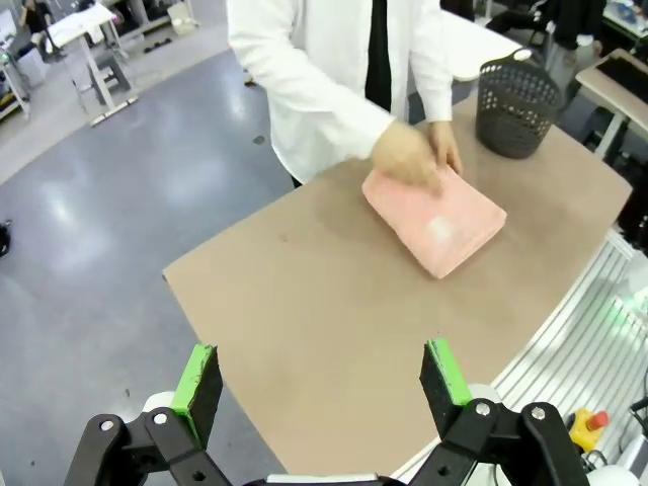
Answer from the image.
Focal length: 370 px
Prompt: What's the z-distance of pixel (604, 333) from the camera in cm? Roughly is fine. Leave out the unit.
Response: 73

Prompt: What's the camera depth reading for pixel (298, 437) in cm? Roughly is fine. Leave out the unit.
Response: 55

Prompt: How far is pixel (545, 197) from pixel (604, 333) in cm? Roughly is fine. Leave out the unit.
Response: 40

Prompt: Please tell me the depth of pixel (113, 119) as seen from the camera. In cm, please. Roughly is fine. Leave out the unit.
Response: 262

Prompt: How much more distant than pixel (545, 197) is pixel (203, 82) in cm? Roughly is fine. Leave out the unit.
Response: 200

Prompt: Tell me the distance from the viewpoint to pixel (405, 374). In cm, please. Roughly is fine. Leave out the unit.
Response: 60

